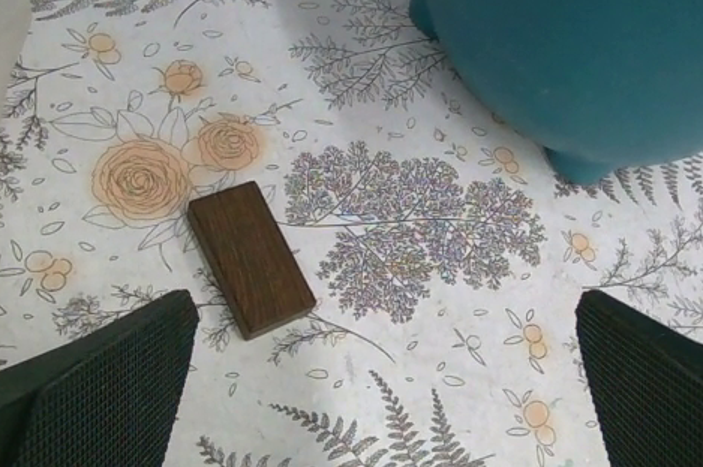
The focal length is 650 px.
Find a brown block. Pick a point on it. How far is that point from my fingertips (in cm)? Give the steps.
Where the fingertips would meet: at (387, 298), depth ~ 14.9 cm
Brown block: at (251, 258), depth ~ 25.7 cm
Forward = object depth - fingertip depth = 25.7 - 14.9 = 10.8 cm
Right of the fingertips ~ -5.6 cm
Down from the fingertips ~ -0.2 cm
Total distance = sqrt(forward**2 + right**2 + down**2) = sqrt(10.8**2 + (-5.6)**2 + (-0.2)**2) = 12.2 cm
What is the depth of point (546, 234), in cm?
32.9
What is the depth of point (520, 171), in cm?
34.1
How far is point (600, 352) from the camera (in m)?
0.136
